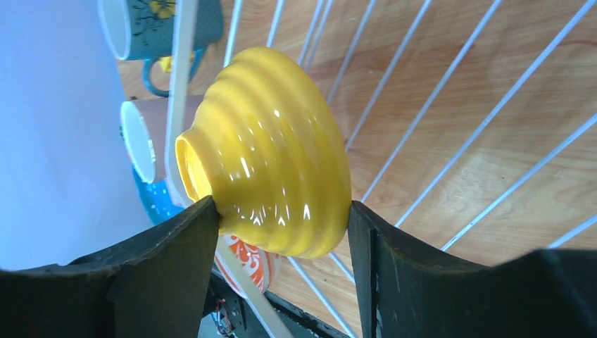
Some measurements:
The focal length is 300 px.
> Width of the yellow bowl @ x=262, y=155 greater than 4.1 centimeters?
yes
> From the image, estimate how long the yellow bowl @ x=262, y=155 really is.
~3.7 inches
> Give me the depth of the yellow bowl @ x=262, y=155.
~5.1 inches
